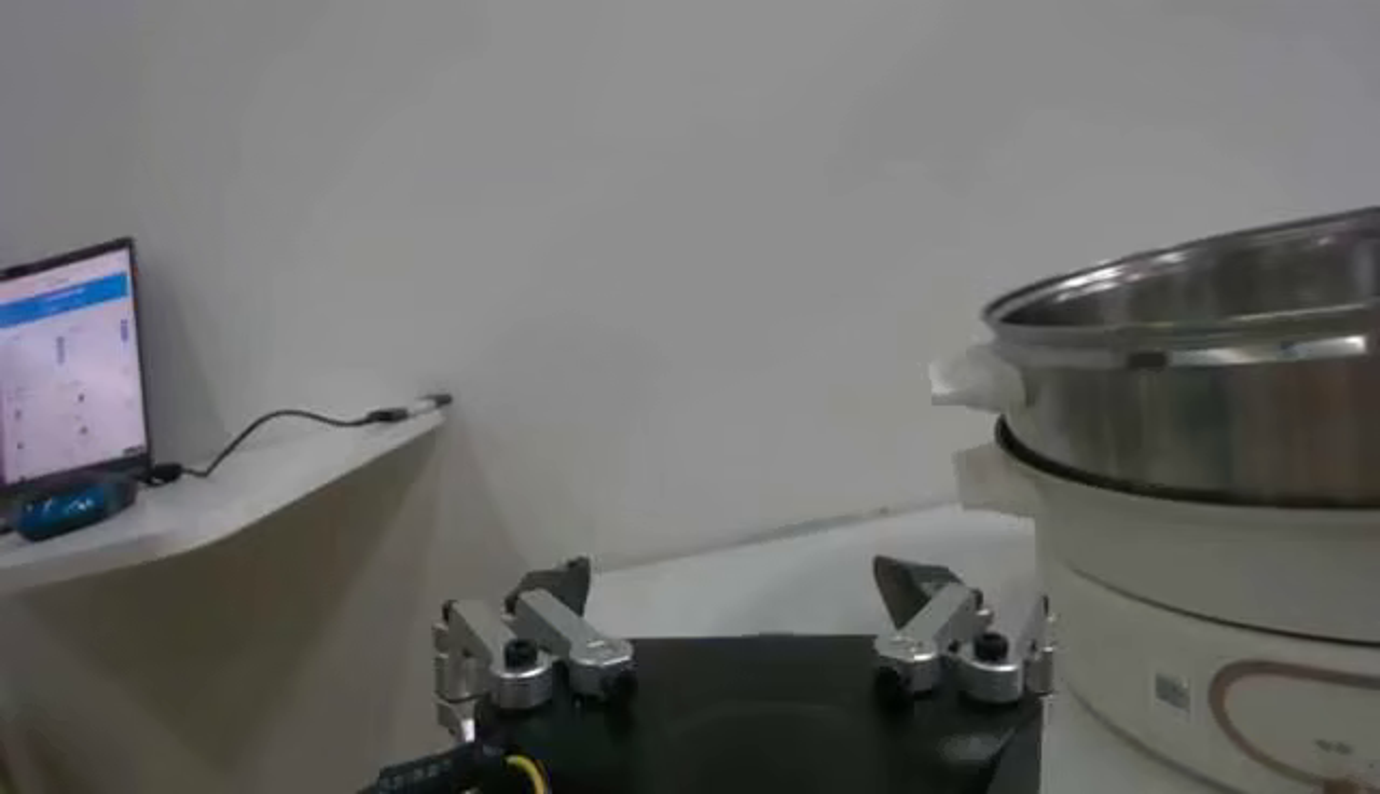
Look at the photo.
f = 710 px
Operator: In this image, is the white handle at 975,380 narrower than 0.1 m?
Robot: Yes
